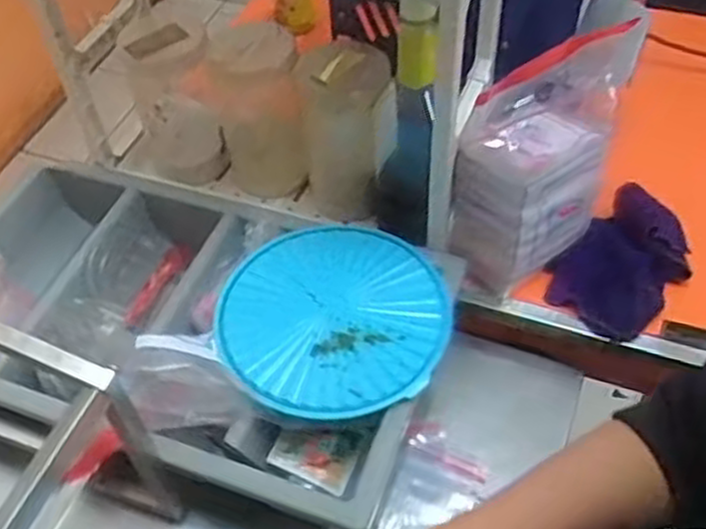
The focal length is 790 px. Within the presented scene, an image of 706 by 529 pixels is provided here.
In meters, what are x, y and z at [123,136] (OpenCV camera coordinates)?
(-0.262, -0.146, 0.901)

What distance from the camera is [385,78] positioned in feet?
2.469

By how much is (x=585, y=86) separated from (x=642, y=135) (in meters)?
0.495

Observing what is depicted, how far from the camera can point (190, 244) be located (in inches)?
33.82

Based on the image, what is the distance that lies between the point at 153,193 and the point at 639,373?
1.729ft

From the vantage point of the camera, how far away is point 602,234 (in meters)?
0.784

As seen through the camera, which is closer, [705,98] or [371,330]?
[371,330]

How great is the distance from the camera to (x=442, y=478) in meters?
0.713

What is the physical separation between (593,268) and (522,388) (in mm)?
138

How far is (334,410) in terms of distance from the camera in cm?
65.1

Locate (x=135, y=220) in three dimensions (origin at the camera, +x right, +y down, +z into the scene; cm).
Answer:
(-23.4, -4.8, 84.8)

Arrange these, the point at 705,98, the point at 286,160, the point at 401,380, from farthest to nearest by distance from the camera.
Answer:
1. the point at 705,98
2. the point at 286,160
3. the point at 401,380

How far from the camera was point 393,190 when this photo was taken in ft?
2.636

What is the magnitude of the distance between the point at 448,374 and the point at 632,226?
0.236 metres

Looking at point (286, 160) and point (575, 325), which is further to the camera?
point (286, 160)

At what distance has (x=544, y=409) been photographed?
75.8 centimetres

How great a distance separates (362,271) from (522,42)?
57.5cm

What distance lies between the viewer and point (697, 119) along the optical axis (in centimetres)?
111.4

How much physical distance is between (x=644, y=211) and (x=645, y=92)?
349 millimetres

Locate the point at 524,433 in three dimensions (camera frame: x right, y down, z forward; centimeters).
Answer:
(16.2, 15.9, 74.1)

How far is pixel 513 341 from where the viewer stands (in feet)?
2.601

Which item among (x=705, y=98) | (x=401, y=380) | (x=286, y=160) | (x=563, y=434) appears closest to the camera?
(x=401, y=380)
